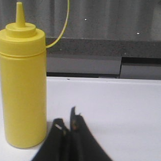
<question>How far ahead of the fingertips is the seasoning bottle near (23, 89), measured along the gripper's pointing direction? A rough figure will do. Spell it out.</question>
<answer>Seven inches.</answer>
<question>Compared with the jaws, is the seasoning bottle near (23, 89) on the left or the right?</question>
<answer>Left.</answer>
